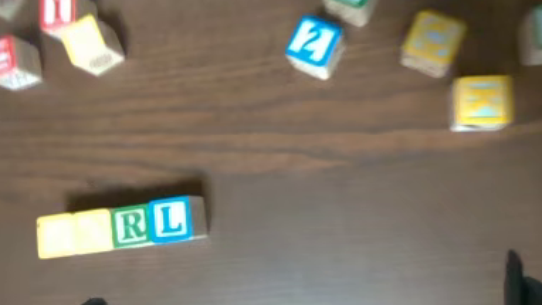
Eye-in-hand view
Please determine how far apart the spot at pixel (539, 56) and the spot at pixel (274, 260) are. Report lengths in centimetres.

22.8cm

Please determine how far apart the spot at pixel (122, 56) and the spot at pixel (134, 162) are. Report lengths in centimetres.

8.7cm

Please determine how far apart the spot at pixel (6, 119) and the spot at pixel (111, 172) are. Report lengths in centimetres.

11.2cm

